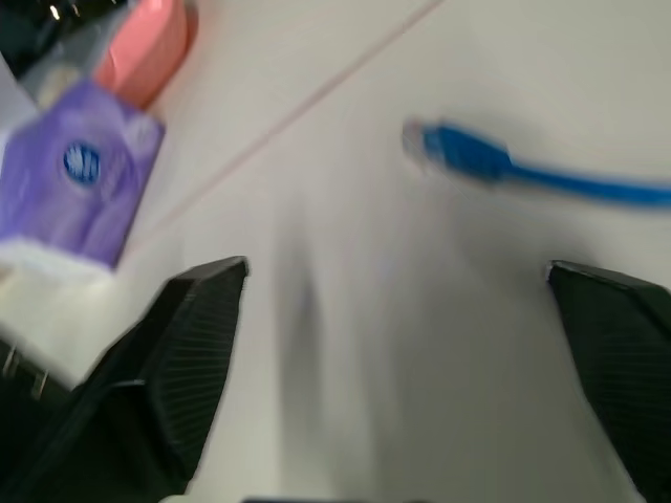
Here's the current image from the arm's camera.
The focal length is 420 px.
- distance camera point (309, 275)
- Along the camera's viewing axis, point (309, 275) is 15 cm out.
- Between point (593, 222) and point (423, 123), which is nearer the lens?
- Looking at point (423, 123) and point (593, 222), what sits nearer the lens is point (593, 222).
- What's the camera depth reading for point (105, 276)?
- The distance between the lens and point (105, 276) is 27 cm.
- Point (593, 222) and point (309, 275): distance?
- A straight line from point (593, 222) to point (309, 275) would be 9 cm long.
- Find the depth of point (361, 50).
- The distance between the lens and point (361, 50) is 18 cm.
